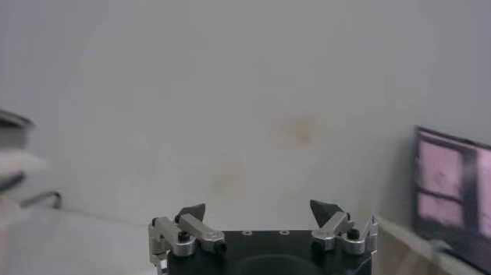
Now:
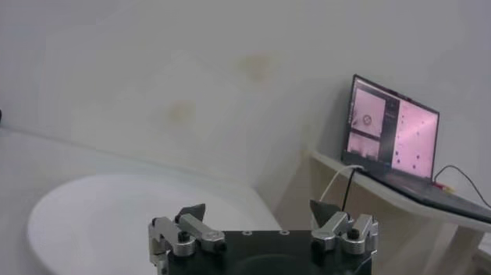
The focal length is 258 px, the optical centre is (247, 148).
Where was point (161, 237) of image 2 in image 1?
on the gripper
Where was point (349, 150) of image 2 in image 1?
[422, 216]
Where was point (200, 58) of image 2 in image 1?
[244, 125]
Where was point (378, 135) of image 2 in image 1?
[457, 195]
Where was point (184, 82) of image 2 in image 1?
[229, 151]
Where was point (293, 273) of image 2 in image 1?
on the gripper
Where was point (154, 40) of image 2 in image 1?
[198, 114]
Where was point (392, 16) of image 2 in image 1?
[453, 58]
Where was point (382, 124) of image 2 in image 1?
[460, 180]
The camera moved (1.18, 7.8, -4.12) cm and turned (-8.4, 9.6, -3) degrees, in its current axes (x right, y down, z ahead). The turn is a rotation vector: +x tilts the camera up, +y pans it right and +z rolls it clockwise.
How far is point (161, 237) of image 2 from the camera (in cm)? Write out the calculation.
Same point in image 1: it moves with the camera, so can't triangulate
Depth ~ 16.4 cm
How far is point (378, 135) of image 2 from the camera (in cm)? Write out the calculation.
Same point in image 1: (457, 195)
Lens distortion: small
Without the rotation = (457, 195) rotated by (8.4, -9.6, 3) degrees = (389, 162)
Parallax in y = 162 - 135 = 27 px
Pixels from centre = 162 - 148 = 14 px
Depth = (focal length * move down - pixels from centre * move ahead) / parallax = (258 * 7.8 - 14 * (-4.12)) / 27 = (2012.4 - (-57.68)) / 27 = 2070.08 / 27 = 76.7 cm
